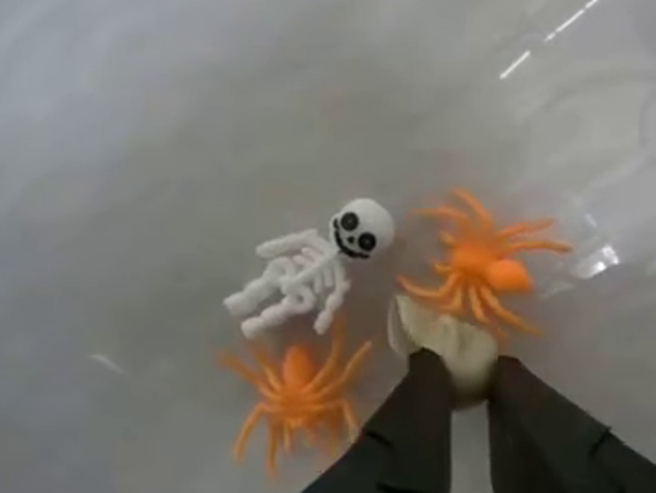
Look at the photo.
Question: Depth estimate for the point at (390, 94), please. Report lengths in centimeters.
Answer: about 11.8 centimeters

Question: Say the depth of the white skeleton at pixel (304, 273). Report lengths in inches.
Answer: about 4.3 inches

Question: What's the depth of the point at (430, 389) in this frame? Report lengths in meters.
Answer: about 0.087 meters

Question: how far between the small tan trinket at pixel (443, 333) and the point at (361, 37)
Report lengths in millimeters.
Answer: about 60 millimeters

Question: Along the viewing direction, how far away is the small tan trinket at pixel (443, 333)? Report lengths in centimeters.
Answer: about 10.6 centimeters

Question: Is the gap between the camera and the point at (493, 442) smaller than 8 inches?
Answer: yes

